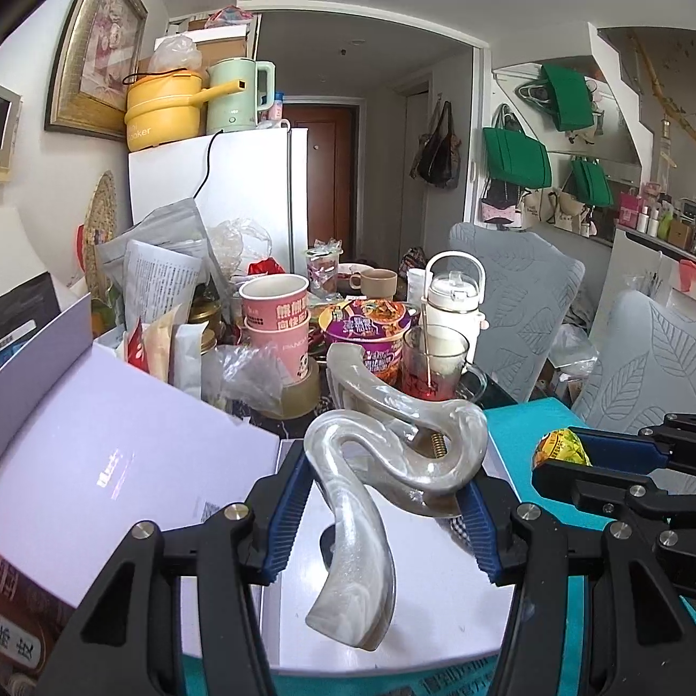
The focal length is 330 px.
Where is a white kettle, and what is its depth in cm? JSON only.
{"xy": [453, 298], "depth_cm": 46.0}
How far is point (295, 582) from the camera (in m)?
0.24
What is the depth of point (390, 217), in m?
3.06
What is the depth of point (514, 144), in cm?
140.4
